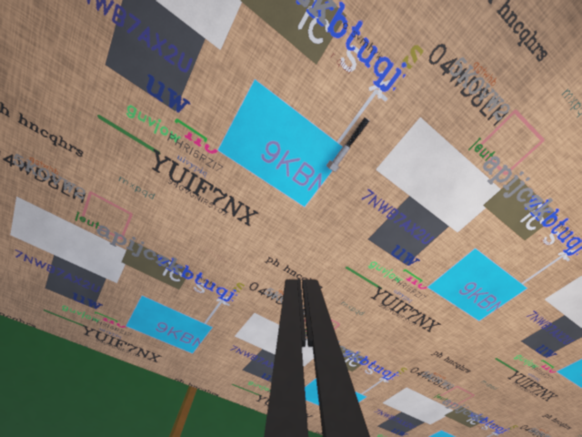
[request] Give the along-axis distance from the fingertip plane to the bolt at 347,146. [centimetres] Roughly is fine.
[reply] Looks like 6 centimetres.
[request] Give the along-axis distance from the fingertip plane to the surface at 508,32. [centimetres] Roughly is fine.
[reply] Looks like 6 centimetres.
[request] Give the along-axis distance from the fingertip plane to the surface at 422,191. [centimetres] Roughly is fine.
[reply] Looks like 6 centimetres.
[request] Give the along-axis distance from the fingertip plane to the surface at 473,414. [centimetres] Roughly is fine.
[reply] Looks like 7 centimetres.
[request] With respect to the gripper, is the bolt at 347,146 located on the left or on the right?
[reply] My answer: right.
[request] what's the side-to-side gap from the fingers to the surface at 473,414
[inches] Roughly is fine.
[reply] 9 inches to the right to line up with the surface at 473,414.
